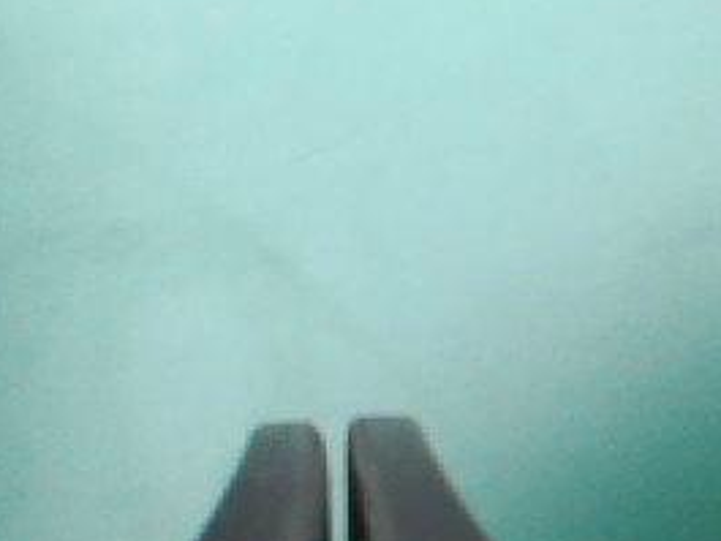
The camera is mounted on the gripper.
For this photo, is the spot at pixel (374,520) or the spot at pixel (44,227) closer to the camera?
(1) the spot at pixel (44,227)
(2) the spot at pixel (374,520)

2

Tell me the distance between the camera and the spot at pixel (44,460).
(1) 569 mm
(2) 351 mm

2

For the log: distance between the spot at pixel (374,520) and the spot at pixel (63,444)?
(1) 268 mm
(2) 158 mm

1

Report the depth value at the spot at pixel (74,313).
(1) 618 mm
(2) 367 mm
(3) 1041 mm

2

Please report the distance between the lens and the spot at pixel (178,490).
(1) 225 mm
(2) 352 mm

2

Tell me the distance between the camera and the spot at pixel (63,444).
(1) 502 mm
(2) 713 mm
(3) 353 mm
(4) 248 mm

3

